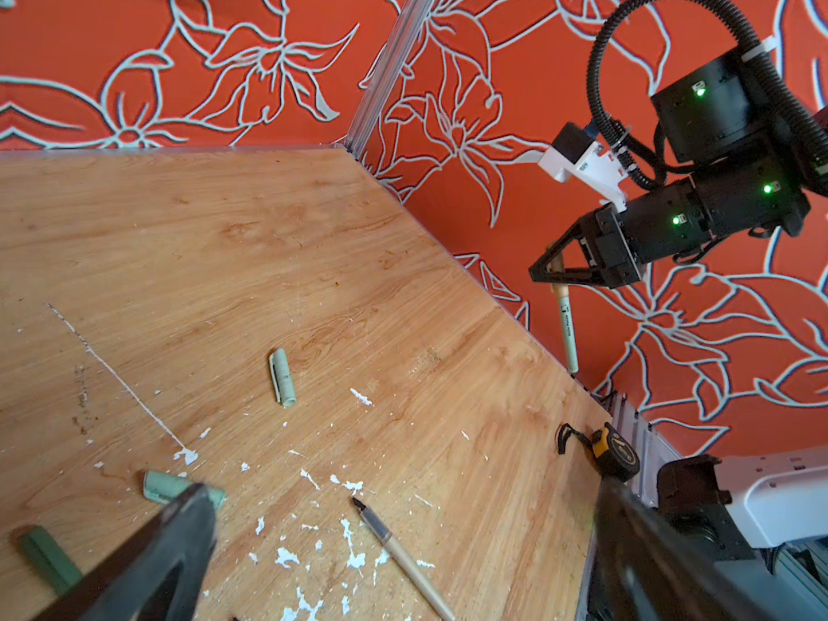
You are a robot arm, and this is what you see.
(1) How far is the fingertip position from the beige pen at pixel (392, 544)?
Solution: 29.4 centimeters
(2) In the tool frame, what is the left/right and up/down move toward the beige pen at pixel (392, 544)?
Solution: left 0.4 centimeters and down 25.6 centimeters
